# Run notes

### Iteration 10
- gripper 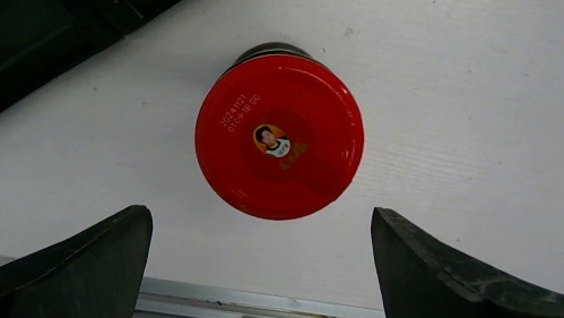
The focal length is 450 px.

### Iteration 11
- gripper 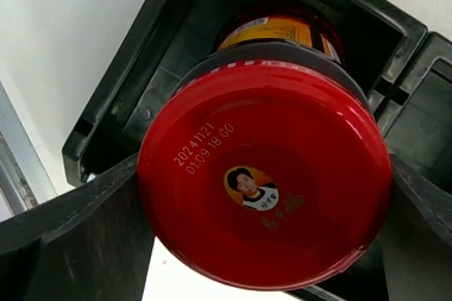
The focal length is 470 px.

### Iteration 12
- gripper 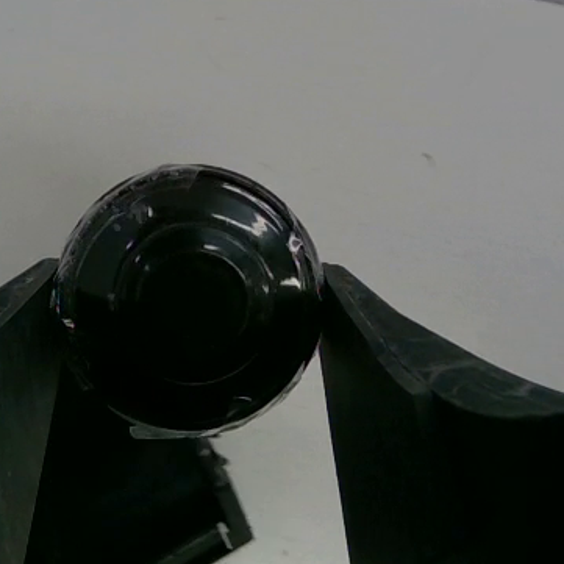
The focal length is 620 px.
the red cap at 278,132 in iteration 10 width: 6.4 centimeters
